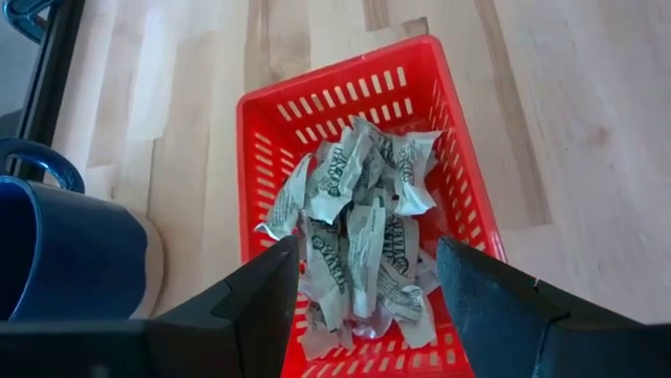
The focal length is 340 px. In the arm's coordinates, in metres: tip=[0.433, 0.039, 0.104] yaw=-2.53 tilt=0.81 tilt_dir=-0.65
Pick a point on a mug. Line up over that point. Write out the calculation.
Mug: at (82, 247)
Going straight down, the gripper lands at: (399, 279)
Error right in the picture ≈ -0.167 m
Error up in the picture ≈ 0.021 m
Picture right, in the arm's axes = (cos(yaw), sin(yaw)) = (cos(-2.53), sin(-2.53)) = (-0.819, -0.574)
Picture up, in the arm's axes = (-sin(yaw), cos(yaw)) = (0.574, -0.819)
Move = error right · picture right + error up · picture up = -0.167 · (-0.819, -0.574) + 0.021 · (0.574, -0.819) = (0.149, 0.079) m
New position = tip + move = (0.433, 0.039) + (0.149, 0.079) = (0.582, 0.118) m
Distance to move = √(0.149² + 0.079²) = 0.169 m
Lined up already (within 0.02 m)? 0.169 ≥ 0.02, so no
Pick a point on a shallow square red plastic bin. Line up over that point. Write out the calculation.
Shallow square red plastic bin: at (390, 85)
Going straight down, the gripper lands at: (399, 279)
Error right in the picture ≈ 0.005 m (as if seen from straight overhead; perspective puts the point's pixel left of the landing spot)
Error up in the picture ≈ 0.103 m
Picture right, in the arm's axes = (cos(yaw), sin(yaw)) = (cos(-2.53), sin(-2.53)) = (-0.819, -0.574)
Picture up, in the arm's axes = (-sin(yaw), cos(yaw)) = (0.574, -0.819)
Move = error right · picture right + error up · picture up = 0.005 · (-0.819, -0.574) + 0.103 · (0.574, -0.819) = (0.055, -0.087) m
New position = tip + move = (0.433, 0.039) + (0.055, -0.087) = (0.488, -0.048) m
Distance to move = √(0.055² + (-0.087)²) = 0.103 m
Lined up already (within 0.02 m)? 0.103 ≥ 0.02, so no
